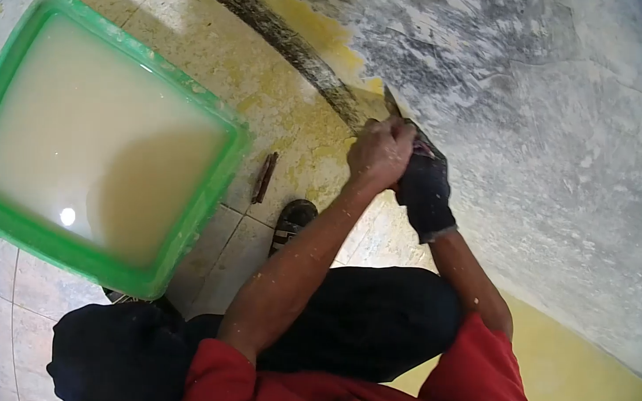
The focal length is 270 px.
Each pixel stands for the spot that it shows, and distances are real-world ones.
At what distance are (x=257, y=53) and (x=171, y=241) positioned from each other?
355 mm

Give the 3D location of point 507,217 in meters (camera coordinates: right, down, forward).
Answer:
(0.408, 0.030, 0.486)

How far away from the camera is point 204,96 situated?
0.952 feet

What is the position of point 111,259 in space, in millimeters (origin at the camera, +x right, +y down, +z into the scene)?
(-307, 84, 304)

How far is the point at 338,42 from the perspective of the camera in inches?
13.65

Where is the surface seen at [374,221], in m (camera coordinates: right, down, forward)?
(0.164, 0.065, 0.823)

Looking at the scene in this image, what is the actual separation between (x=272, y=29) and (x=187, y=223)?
0.346 meters

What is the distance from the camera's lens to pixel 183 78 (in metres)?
0.269

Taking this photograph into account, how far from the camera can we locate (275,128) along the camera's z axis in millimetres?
510

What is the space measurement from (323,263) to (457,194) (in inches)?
17.12

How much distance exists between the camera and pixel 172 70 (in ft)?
0.830

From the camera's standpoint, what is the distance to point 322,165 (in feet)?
2.024

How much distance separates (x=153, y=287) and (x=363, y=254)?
25.60 inches

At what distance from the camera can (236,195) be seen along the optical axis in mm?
505

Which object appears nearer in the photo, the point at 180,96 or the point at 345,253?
the point at 180,96

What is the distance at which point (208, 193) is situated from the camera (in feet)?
1.179

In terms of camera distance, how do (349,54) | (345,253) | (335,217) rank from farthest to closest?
(345,253) → (349,54) → (335,217)

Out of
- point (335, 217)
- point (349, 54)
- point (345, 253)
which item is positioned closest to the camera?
point (335, 217)

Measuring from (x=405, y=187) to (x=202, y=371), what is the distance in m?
0.306

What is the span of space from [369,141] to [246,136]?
0.164m

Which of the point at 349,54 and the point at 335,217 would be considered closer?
the point at 335,217

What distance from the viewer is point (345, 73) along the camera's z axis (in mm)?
422
